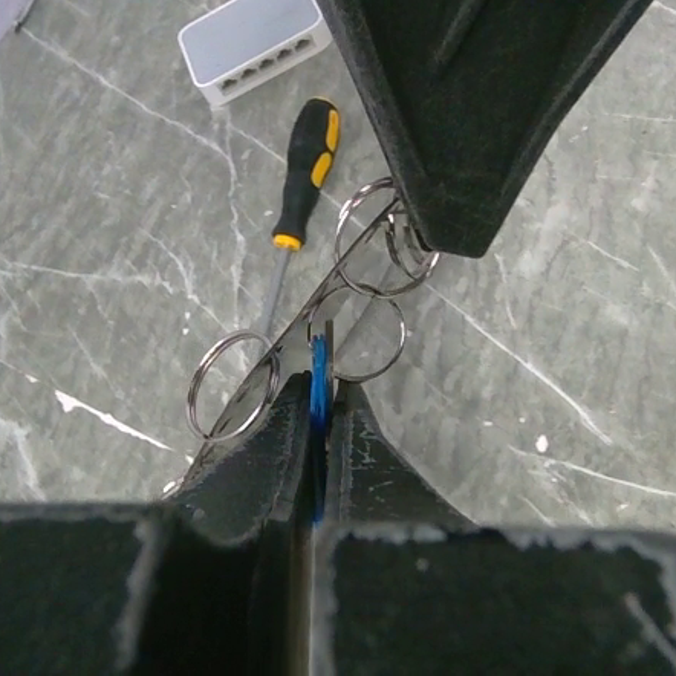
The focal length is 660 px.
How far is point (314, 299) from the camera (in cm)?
40.0
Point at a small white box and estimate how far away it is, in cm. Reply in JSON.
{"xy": [262, 32], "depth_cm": 47.0}
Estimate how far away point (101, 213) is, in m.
0.481
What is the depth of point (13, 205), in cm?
51.3
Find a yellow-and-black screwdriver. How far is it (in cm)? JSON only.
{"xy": [312, 147], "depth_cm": 41.2}
